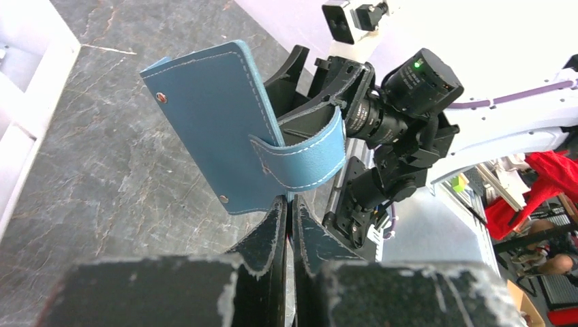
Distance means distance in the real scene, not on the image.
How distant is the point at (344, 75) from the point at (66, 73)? approx 28.1cm
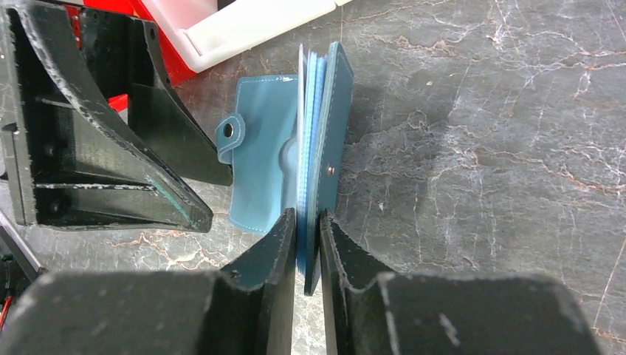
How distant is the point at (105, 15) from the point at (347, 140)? approx 15.6cm
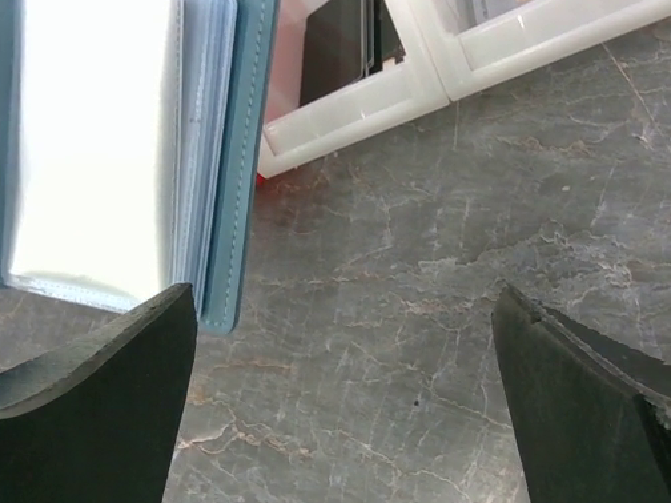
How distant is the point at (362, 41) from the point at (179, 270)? approx 24.5cm
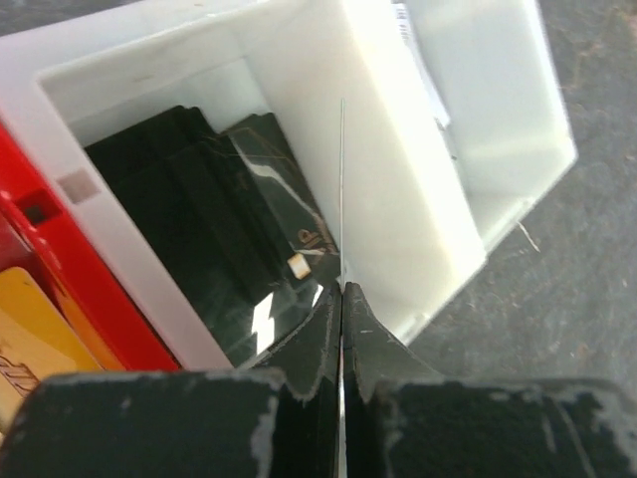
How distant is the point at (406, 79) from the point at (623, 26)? approx 48.5cm
